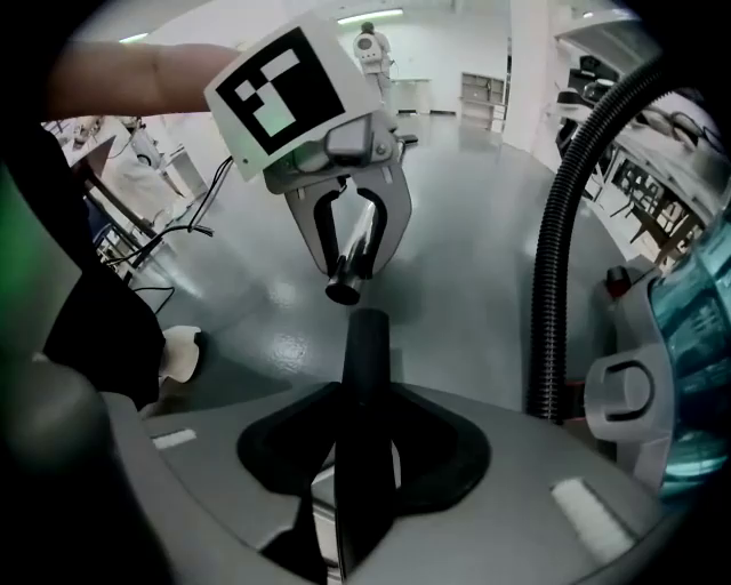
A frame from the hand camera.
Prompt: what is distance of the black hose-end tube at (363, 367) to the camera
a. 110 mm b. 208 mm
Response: a. 110 mm

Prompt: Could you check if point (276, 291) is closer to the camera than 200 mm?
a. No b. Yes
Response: a. No

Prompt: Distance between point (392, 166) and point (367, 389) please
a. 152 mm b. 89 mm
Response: a. 152 mm

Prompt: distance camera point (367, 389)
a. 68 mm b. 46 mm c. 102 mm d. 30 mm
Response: c. 102 mm

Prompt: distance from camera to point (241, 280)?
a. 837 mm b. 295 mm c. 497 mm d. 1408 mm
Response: b. 295 mm

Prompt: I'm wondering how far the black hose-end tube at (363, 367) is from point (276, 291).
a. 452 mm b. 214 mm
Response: b. 214 mm

